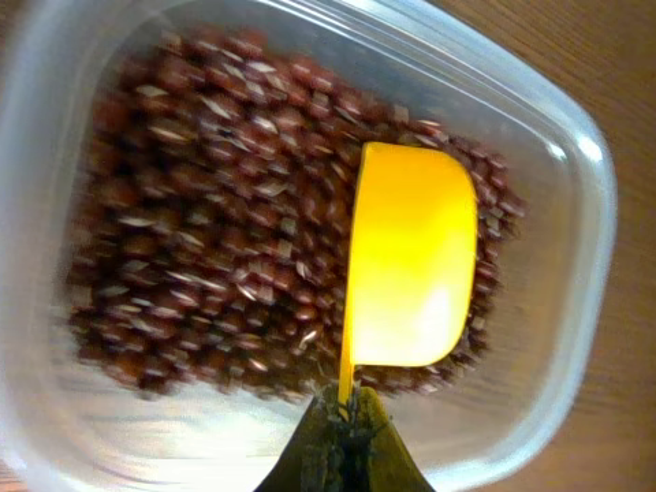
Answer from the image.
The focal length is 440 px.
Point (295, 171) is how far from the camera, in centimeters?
12.4
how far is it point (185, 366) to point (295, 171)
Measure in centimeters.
6.0
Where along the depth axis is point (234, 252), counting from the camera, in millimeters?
119
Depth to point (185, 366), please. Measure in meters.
0.118
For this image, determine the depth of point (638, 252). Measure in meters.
0.291
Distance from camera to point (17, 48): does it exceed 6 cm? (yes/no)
yes
